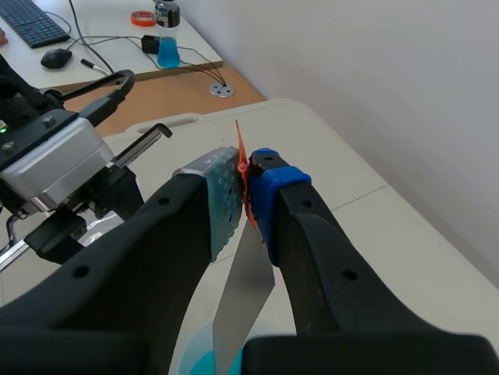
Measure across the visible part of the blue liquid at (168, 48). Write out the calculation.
Actual size ≈ 8.9 cm
Edge pixels: (168, 37), (168, 67)
Size in pixels = 67 - 37 = 30 px
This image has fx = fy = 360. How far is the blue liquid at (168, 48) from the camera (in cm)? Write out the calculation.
Distance from the camera = focal length * actual size / size in pixels = 360 * 8.9 / 30 = 106.8 cm
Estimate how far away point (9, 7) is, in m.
1.170
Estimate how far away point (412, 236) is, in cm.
51.6
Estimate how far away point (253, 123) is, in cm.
64.3
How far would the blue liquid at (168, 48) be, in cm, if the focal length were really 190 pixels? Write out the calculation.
Distance from the camera = focal length * actual size / size in pixels = 190 * 8.9 / 30 = 56.4 cm
